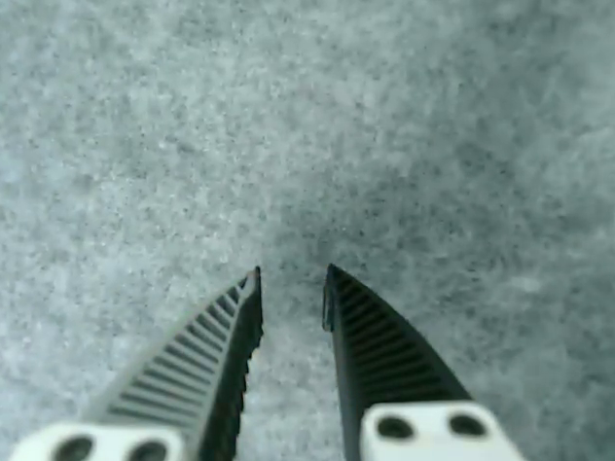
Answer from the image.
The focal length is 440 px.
Give me the depth of the surface at [366, 346]. Use cm.
Answer: It's roughly 10.2cm from the lens.
Give me the depth of the surface at [574, 441]. Use cm.
Answer: It's roughly 15.4cm from the lens.
Give me the depth of the surface at [29, 157]. Use cm.
Answer: It's roughly 15.5cm from the lens.
